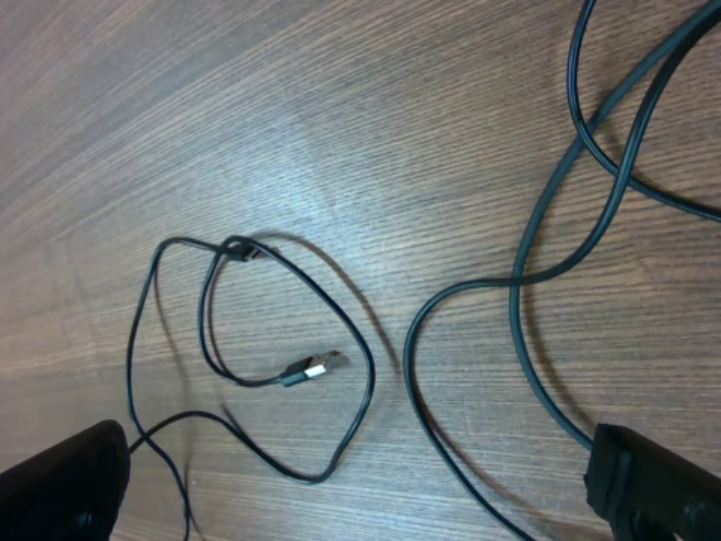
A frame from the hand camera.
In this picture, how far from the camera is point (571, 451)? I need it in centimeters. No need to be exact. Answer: 19 centimeters
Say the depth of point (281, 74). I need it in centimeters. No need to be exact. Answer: 24 centimeters
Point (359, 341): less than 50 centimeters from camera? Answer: yes
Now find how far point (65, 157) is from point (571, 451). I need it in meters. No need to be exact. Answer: 0.37 meters
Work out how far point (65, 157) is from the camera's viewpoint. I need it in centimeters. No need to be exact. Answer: 35 centimeters
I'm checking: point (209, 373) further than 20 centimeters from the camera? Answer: yes
